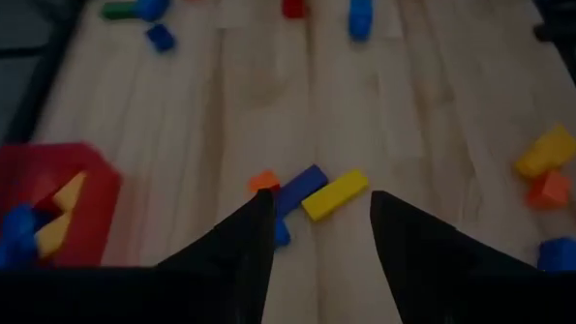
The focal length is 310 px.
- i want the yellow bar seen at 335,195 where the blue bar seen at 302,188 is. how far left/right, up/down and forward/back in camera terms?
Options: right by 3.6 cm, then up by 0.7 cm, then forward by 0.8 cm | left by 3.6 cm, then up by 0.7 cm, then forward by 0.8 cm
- left by 3.6 cm, then up by 0.7 cm, then forward by 0.8 cm
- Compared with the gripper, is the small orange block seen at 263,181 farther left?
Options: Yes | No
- Yes
